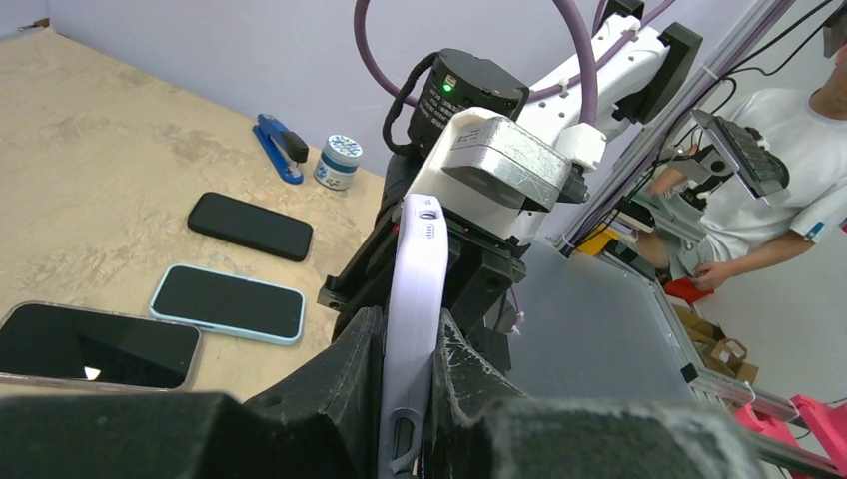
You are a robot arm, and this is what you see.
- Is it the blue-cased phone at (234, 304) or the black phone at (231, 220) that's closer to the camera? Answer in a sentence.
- It's the blue-cased phone.
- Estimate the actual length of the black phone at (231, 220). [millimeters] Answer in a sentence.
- It comes to about 149 mm.
